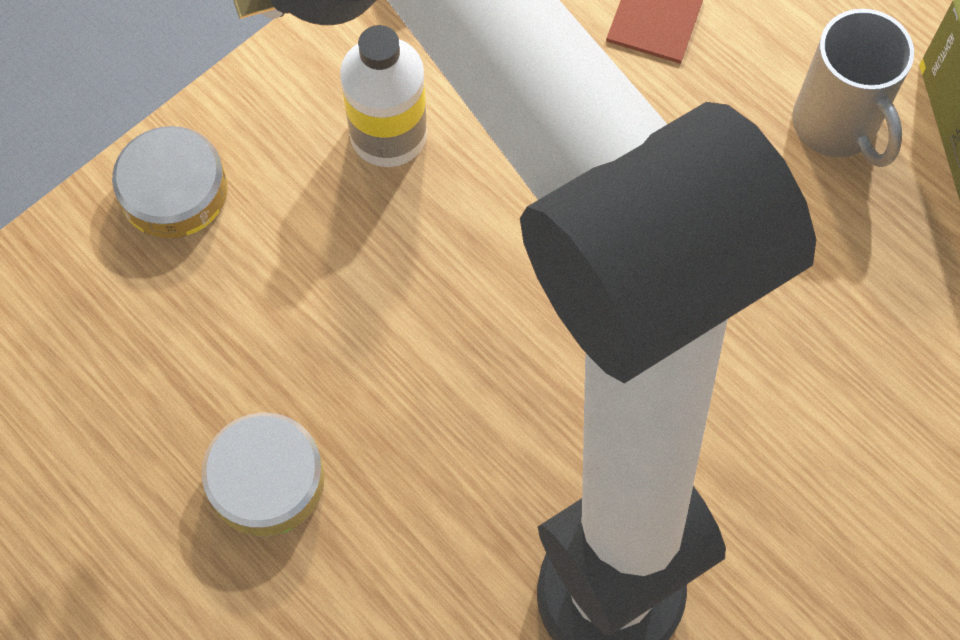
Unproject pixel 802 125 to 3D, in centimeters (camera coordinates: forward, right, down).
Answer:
(117.7, 25.7, -15.5)

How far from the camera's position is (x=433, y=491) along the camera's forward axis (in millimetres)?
1080

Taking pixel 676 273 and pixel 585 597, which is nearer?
pixel 676 273

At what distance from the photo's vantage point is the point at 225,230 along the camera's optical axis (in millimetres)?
1159

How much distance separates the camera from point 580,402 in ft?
3.628

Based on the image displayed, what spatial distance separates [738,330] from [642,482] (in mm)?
422

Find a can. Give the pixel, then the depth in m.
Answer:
[170, 182], 1.135 m

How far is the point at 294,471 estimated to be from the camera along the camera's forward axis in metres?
1.049

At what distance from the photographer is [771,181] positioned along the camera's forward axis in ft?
1.796

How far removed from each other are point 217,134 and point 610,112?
667 mm

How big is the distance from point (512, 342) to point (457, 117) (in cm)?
20.1

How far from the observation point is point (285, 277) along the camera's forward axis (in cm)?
114.4

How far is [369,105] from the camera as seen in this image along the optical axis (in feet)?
3.593

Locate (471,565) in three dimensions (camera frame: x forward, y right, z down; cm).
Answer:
(105.9, -0.6, 17.6)

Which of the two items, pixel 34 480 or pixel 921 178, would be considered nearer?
pixel 34 480

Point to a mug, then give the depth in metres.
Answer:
(845, 104), 1.113 metres

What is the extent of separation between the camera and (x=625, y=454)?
0.703 metres

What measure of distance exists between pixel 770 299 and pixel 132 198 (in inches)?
19.53
